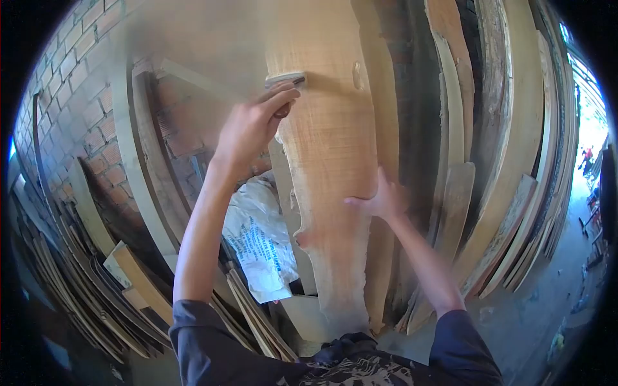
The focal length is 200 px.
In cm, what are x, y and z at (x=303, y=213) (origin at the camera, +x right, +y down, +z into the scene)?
(-2.6, 4.5, 50.5)

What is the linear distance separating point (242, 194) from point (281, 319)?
3.245 feet

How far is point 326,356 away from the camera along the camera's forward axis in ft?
1.56

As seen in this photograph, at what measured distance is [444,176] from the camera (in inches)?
21.25

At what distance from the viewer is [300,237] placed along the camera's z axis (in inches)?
21.67

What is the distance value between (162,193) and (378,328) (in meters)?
1.43

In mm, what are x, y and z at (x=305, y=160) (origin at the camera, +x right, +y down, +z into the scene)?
(-19, -80, 442)

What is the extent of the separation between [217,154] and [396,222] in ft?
1.30

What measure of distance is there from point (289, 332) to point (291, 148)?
1.40 metres

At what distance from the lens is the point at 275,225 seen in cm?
81.7

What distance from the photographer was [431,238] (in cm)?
66.6

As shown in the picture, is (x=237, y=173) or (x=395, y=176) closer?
(x=237, y=173)

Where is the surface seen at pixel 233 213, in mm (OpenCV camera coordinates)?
(-383, 81, 894)

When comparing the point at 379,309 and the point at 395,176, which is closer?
the point at 395,176

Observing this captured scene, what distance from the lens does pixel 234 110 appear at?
0.760 ft

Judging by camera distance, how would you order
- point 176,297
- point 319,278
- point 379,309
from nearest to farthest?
point 176,297, point 319,278, point 379,309

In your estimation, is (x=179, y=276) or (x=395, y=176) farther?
(x=395, y=176)

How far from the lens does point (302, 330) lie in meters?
1.15

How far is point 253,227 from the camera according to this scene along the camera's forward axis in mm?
950

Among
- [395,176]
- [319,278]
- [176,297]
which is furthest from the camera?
[319,278]

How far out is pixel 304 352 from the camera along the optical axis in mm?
1175

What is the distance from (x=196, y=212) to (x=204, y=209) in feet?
0.06

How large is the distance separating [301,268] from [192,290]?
61.2 centimetres
